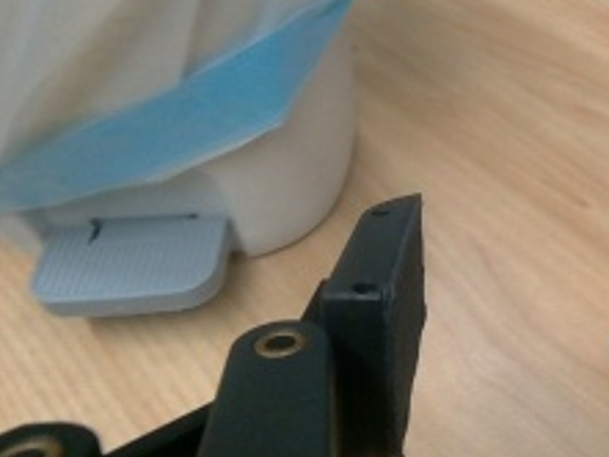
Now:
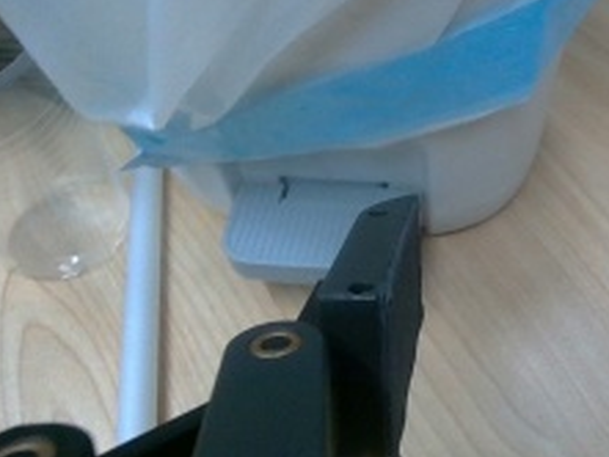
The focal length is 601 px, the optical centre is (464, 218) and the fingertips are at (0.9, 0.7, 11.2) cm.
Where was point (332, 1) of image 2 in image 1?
[58, 56]
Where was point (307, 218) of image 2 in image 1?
[122, 254]
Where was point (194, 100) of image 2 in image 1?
out of view
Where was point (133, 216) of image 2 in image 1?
out of view
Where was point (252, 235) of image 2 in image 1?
[60, 276]
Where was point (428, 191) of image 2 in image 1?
[233, 216]
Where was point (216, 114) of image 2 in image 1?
out of view
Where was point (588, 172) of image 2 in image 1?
[400, 184]
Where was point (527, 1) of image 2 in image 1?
[257, 40]
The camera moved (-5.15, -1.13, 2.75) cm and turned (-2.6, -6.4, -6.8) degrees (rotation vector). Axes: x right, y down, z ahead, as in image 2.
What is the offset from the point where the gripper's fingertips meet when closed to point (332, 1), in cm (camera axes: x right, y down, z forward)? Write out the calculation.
Match in image 1: (58, 56)
Lens distortion: small
Corrected for the turn = (58, 56) rotated by (2.6, 6.4, 6.8) degrees = (166, -3)
Disparity in x = 166 - 332 = -166 px
Pixels from centre = 166 - 464 = -298 px
Depth = (focal length * move right - pixels from centre * move ahead) / disparity = (601 * (-5.15) - (-298) * 2.75) / (-166) = (-3095.15 - (-819.5)) / (-166) = -2275.65 / (-166) = 13.7 cm
Right of the camera = (x - centre x) * depth / focal length = (332 - 464) * 13.7 / 601 = -3.0 cm
Down from the camera = (y - centre y) * depth / focal length = (1 - 218) * 13.7 / 601 = -4.9 cm
Offset = (right, down, depth) - fingertips = (-3.0, -4.9, 13.7) - (0.9, 0.7, 11.2) = (-3.9, -5.6, 2.5) cm
Is that point where the fingertips would close? no
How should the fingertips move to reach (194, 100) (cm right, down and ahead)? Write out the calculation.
Match in image 1: out of view, so can't triangulate
Depth by eye ≈ 15.8 cm
Right of the camera = (x - centre x) * depth / focal length = (194 - 464) * 15.8 / 601 = -7.1 cm
Down from the camera = (y - centre y) * depth / focal length = (100 - 218) * 15.8 / 601 = -3.1 cm
Offset = (right, down, depth) - fingertips = (-7.1, -3.1, 15.8) - (0.9, 0.7, 11.2) = (-8.0, -3.8, 4.6) cm
Is that point where the fingertips would close? no
